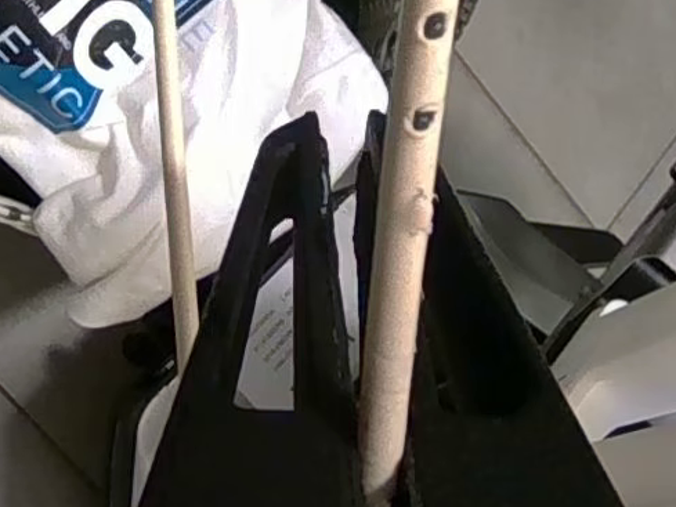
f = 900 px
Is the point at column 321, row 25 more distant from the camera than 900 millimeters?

no

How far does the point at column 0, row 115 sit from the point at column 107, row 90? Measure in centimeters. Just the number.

5.6

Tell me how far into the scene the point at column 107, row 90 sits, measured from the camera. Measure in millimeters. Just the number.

462

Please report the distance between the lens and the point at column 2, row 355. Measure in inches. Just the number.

30.6

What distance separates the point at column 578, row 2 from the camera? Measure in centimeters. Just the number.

112.6

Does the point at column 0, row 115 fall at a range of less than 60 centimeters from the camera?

yes

